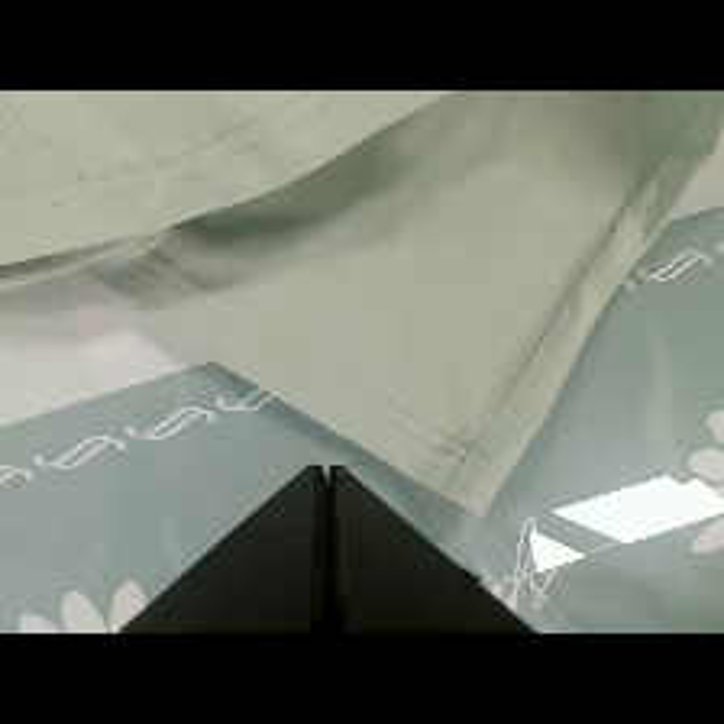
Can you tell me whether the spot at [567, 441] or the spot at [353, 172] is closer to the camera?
The spot at [353, 172] sits closer.
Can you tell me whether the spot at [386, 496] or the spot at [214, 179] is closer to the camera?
The spot at [214, 179] sits closer.
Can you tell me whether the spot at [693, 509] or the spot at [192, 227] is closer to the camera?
The spot at [192, 227] sits closer.
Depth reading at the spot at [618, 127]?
About 29.7 cm.
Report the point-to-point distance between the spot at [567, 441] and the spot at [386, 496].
That's roughly 8.1 cm.
